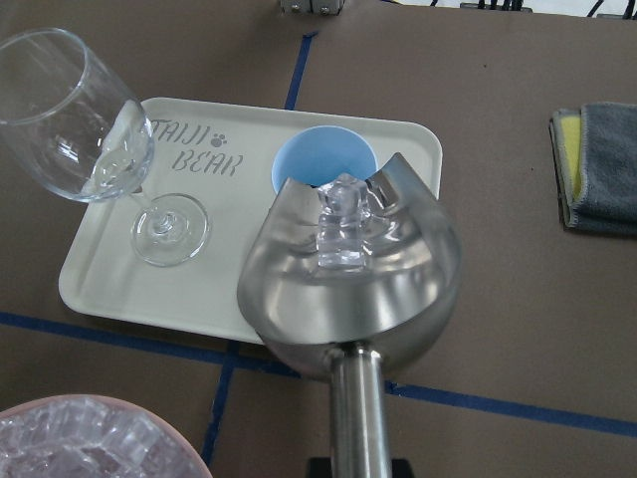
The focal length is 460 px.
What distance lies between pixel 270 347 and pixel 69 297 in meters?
0.303

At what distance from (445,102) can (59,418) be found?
40.7cm

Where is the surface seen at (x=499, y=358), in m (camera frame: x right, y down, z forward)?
(0.137, 0.093, 0.352)

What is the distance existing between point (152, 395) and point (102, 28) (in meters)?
0.421

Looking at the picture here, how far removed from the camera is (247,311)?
164 millimetres

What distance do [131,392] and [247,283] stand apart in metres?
0.253

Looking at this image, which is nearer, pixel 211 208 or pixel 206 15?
pixel 211 208

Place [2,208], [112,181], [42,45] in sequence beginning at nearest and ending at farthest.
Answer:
1. [42,45]
2. [112,181]
3. [2,208]

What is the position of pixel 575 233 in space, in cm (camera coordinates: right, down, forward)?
(21.5, -0.3, 38.7)

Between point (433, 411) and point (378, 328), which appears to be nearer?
point (378, 328)

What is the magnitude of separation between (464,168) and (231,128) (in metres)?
0.227

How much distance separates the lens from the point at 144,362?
373 millimetres

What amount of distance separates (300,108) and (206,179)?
0.118m

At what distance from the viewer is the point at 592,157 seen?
15.60 inches

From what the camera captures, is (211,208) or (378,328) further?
(211,208)

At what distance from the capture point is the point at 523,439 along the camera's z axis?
32.9cm

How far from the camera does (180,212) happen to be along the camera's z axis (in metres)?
0.420

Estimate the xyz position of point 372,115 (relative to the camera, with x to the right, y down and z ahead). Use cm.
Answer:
(5.2, -12.0, 45.2)

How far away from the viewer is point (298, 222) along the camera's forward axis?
0.181 metres

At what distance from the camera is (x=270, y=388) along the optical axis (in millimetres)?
357

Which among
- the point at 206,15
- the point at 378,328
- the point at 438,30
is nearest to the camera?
the point at 378,328

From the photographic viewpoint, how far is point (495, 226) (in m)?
0.395

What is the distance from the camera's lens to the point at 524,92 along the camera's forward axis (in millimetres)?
448
